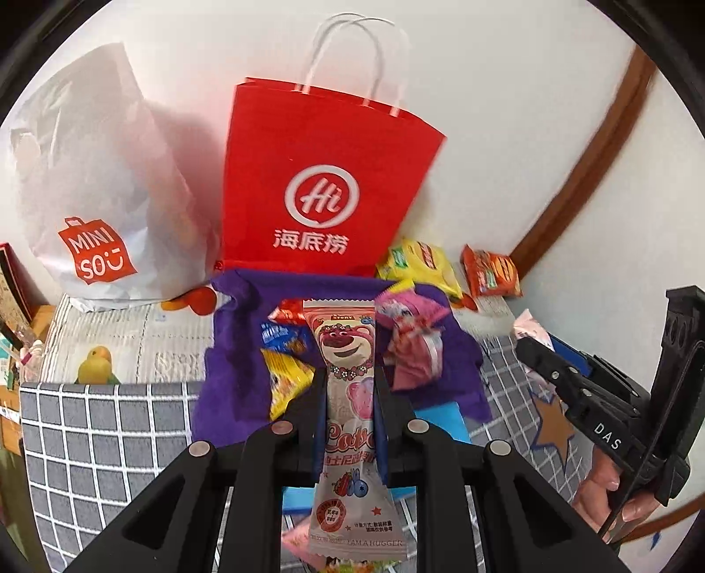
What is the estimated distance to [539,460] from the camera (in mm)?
312

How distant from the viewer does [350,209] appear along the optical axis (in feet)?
1.03

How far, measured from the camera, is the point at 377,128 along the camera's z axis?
233 millimetres

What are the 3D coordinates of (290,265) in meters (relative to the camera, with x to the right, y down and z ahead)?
(-0.077, -0.056, 0.363)

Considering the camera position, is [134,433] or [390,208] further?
[390,208]

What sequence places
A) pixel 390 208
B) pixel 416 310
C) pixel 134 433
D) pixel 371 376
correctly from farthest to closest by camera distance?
pixel 416 310 > pixel 390 208 > pixel 134 433 > pixel 371 376

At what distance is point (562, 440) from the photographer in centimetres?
34.7

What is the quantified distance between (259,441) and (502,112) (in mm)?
521

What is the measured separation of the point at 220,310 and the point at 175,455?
0.566 feet

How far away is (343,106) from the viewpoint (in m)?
0.21

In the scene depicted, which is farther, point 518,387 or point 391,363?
point 518,387

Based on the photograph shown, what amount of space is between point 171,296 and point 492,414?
1.631ft

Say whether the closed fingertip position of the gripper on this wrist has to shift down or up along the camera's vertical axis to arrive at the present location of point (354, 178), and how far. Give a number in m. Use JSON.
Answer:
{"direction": "up", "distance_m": 0.177}

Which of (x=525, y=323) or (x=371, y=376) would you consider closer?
(x=371, y=376)

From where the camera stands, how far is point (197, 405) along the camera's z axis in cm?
22.7

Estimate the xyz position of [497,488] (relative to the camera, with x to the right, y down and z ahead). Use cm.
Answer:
(3.9, 4.8, 5.1)

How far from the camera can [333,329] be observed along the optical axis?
130 mm

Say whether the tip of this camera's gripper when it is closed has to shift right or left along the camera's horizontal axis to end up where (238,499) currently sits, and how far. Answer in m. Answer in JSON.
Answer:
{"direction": "left", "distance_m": 0.025}

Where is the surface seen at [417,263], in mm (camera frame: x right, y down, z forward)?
(123, -74, 463)

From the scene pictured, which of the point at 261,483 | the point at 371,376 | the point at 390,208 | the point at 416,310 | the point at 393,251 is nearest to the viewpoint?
the point at 261,483

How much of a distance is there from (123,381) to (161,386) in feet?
0.19

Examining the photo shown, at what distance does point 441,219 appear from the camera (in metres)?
0.50

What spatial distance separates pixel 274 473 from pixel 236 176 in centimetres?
27.2

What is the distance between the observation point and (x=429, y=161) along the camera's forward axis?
0.891 ft

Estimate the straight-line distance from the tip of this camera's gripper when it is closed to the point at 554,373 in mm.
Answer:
135

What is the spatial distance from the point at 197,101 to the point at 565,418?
32.04 inches

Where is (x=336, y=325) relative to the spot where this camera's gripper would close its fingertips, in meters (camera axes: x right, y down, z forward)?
(-0.005, -0.025, 0.001)
